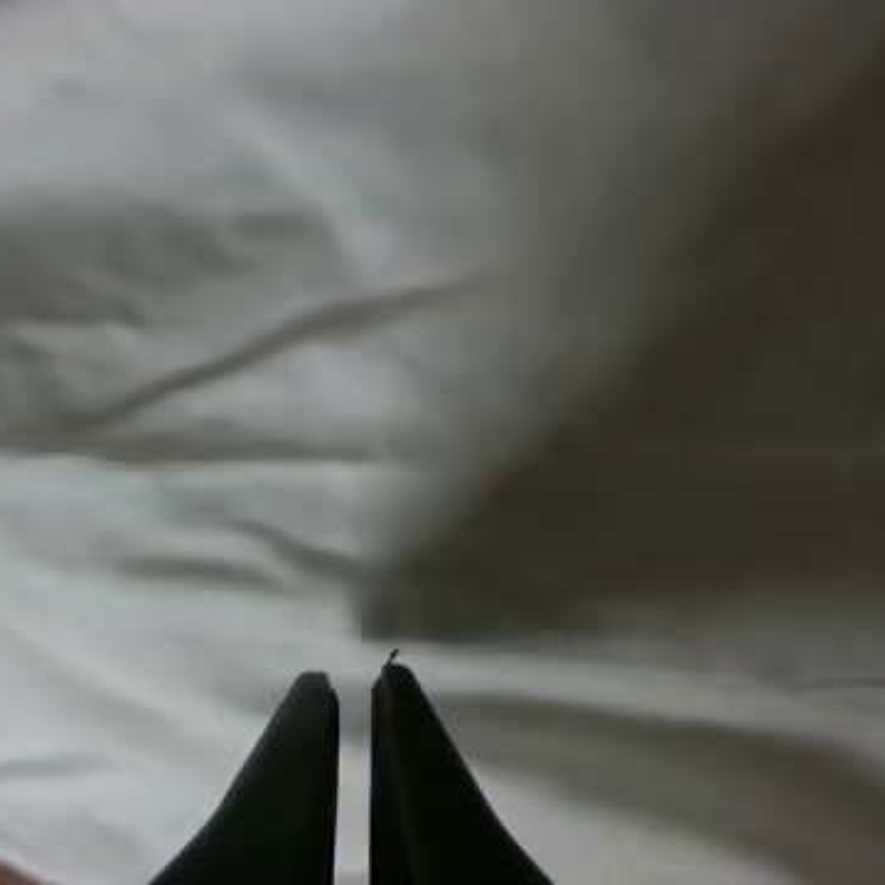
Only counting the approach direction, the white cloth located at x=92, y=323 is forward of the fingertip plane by 6 cm.
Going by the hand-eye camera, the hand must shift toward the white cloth up.
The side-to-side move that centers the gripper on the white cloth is 4 cm to the left.
